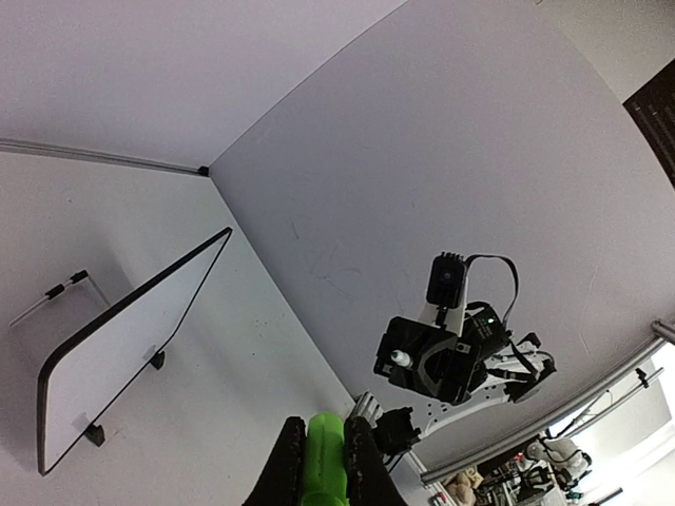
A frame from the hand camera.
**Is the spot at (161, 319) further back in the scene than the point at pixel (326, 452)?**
Yes

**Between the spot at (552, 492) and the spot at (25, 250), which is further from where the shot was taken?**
The spot at (552, 492)

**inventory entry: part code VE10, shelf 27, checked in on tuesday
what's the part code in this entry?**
it's VE10

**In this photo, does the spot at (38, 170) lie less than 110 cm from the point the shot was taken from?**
Yes

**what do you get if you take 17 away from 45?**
28

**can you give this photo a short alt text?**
tilted view of a robot workspace with pale walls and a gripper in the foreground.

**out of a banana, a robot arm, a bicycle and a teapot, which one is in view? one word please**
arm

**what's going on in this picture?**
a gripper holds a green object near a pale surface, with a dark-rimmed panel standing on one side and another robot arm on the other.

